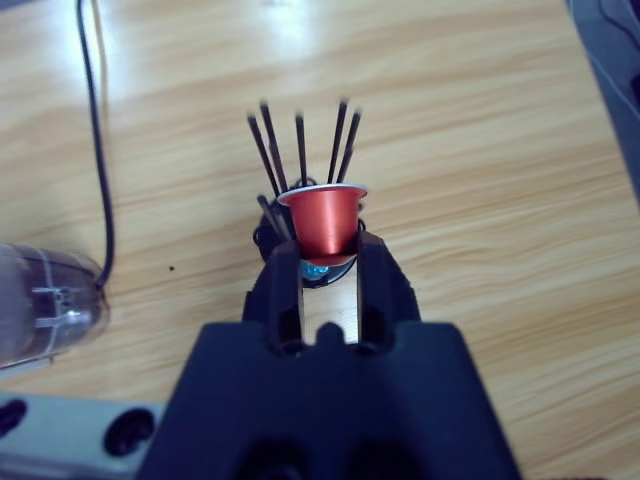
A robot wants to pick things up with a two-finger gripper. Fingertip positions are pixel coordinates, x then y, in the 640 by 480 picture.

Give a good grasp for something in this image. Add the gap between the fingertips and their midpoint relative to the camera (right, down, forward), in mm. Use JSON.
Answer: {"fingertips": [[289, 155], [314, 155]], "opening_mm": 27, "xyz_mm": [-28, -107, 321]}

